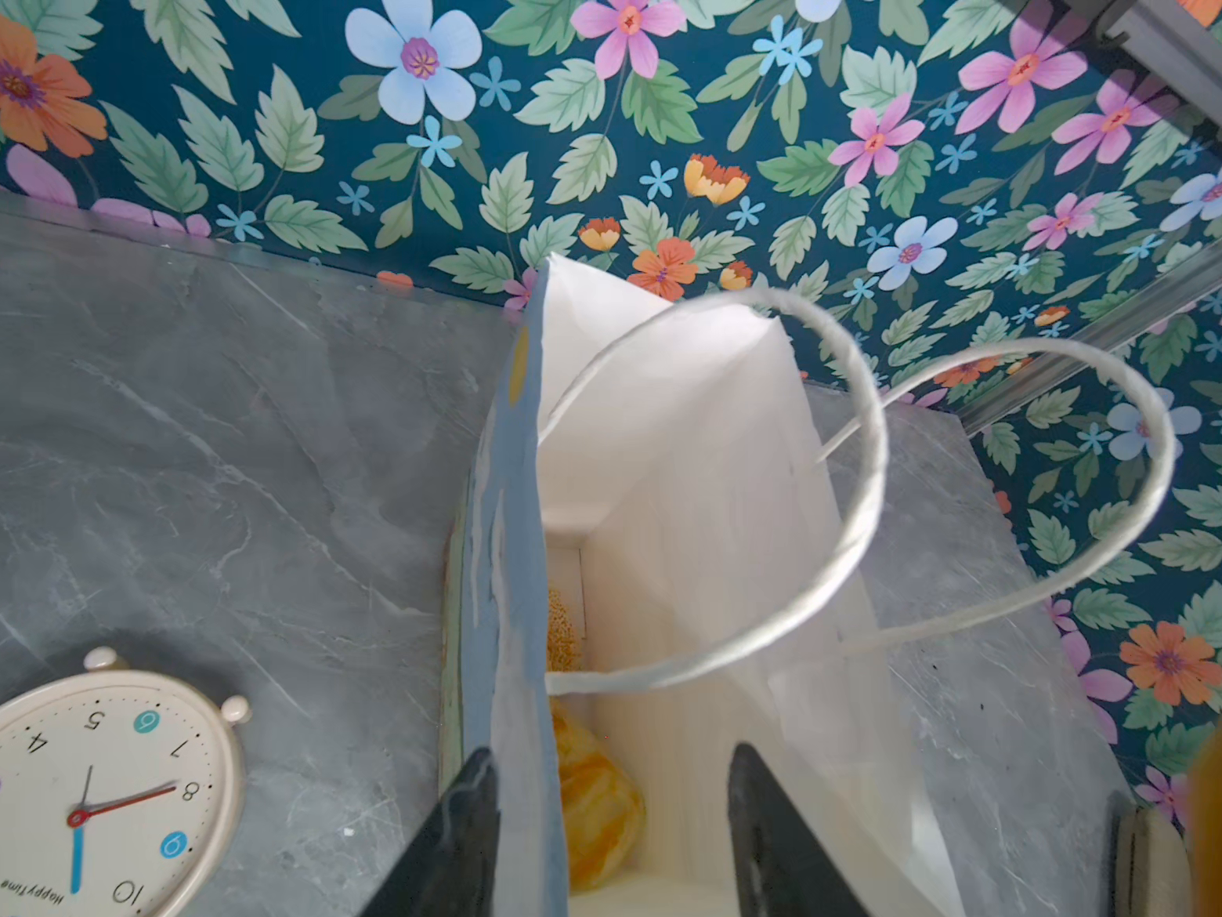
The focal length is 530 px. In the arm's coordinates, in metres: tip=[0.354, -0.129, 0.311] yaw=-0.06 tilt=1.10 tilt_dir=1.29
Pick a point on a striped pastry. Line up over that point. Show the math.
Striped pastry: pixel (595, 806)
Spot straight below the gripper: (562, 794)
Offset right in the image: about 0.081 m
Offset up in the image: about 0.011 m (as if seen from straight overhead; perspective puts the point's pixel below the landing spot)
Image right, in the arm's axes = (cos(yaw), sin(yaw)) = (cos(-0.06), sin(-0.06)) = (0.998, -0.060)
Image up, in the arm's axes = (-sin(yaw), cos(yaw)) = (0.060, 0.998)
Move = offset right * image right + offset up * image up = 0.081 * (0.998, -0.060) + 0.011 * (0.060, 0.998) = (0.081, 0.006) m
Target = tip + move = (0.354, -0.129) + (0.081, 0.006) = (0.435, -0.123) m
Distance to move = sqrt(0.081^2 + 0.006^2) = 0.081 m
Already lined up (within 0.02 m)? 0.081 >= 0.02, so no
